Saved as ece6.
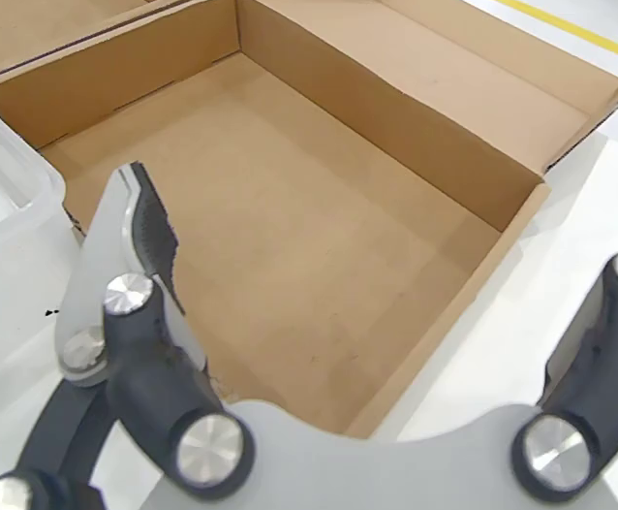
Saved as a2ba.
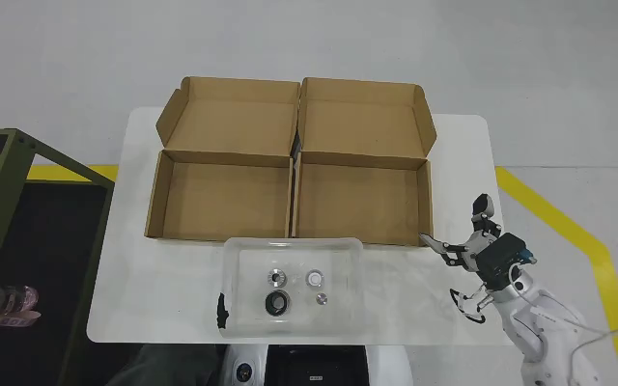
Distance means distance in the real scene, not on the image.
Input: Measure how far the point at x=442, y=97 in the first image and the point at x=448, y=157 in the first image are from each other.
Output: Going straight from the point at x=442, y=97 in the first image to the point at x=448, y=157 in the first image covers 2.0 inches.
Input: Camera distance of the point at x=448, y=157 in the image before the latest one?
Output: The distance between the camera and the point at x=448, y=157 in the image before the latest one comes out to 13.3 inches.
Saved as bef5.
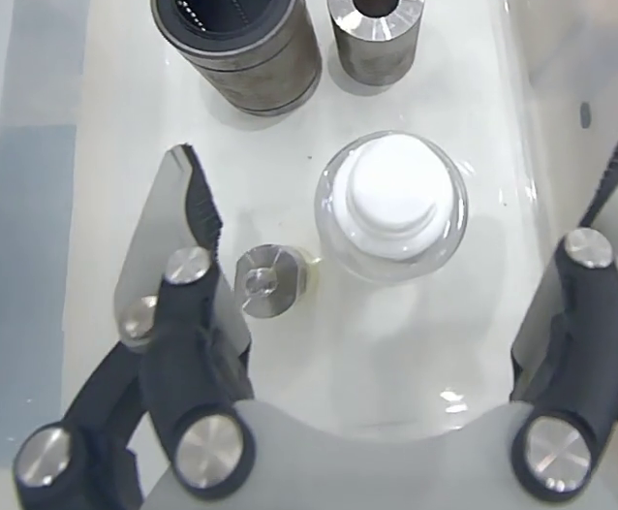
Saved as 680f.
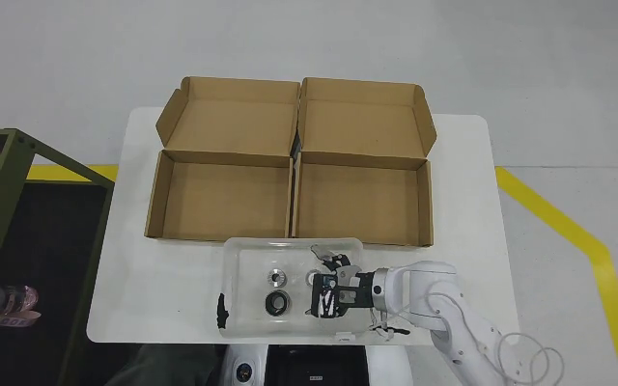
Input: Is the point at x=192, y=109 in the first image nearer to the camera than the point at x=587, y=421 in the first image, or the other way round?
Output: The nearer to the camera, of the point at x=587, y=421 in the first image and the point at x=192, y=109 in the first image, is the point at x=587, y=421 in the first image.
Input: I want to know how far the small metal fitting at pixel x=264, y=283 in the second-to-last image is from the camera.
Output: Looking through the camera, the small metal fitting at pixel x=264, y=283 in the second-to-last image is about 6.7 inches away.
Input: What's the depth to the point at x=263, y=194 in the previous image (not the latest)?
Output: The camera is separated from the point at x=263, y=194 in the previous image (not the latest) by 8.7 inches.
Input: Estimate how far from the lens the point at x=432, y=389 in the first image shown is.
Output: Looking through the camera, the point at x=432, y=389 in the first image shown is about 12.0 inches away.
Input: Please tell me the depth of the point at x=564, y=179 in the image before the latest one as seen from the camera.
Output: The distance between the camera and the point at x=564, y=179 in the image before the latest one comes out to 7.0 inches.
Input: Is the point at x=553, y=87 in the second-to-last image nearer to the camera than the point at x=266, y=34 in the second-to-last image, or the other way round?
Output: In the comparison between the point at x=266, y=34 in the second-to-last image and the point at x=553, y=87 in the second-to-last image, the closer to the camera is the point at x=266, y=34 in the second-to-last image.
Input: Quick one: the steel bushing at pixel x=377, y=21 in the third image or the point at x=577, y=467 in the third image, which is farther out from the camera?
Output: Out of the point at x=577, y=467 in the third image and the steel bushing at pixel x=377, y=21 in the third image, the one further from the camera is the steel bushing at pixel x=377, y=21 in the third image.
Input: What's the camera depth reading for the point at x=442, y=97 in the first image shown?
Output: The point at x=442, y=97 in the first image shown appears at a camera distance of 13.5 inches.
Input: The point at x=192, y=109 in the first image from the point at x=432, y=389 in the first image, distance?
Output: The point at x=432, y=389 in the first image lies at a distance from the point at x=192, y=109 in the first image of about 11.6 inches.
